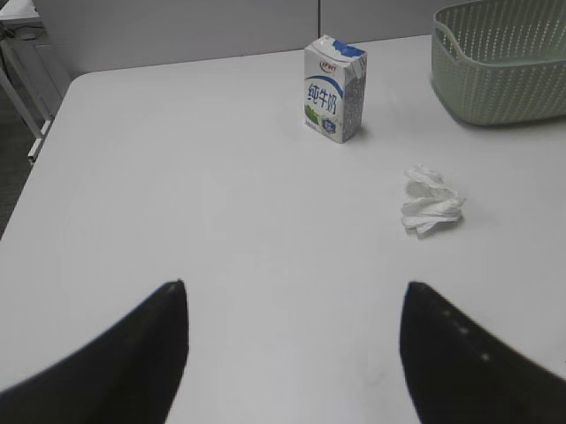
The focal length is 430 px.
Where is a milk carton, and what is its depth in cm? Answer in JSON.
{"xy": [334, 65], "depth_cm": 45.0}
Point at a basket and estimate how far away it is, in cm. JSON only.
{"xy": [498, 49], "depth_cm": 60.8}
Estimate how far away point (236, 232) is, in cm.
43.2
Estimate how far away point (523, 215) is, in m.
0.420
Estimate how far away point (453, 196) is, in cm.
41.4
